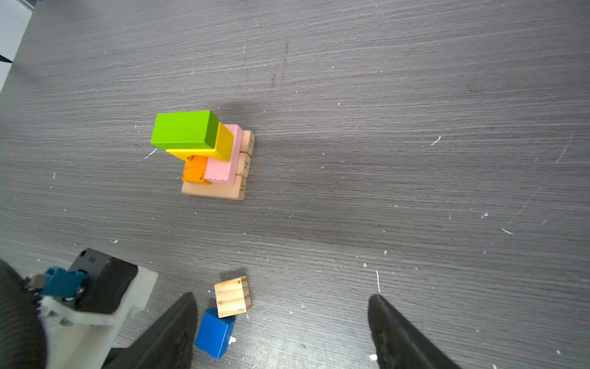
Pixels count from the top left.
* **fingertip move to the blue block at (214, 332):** 6 cm to the left, 12 cm down, 6 cm forward
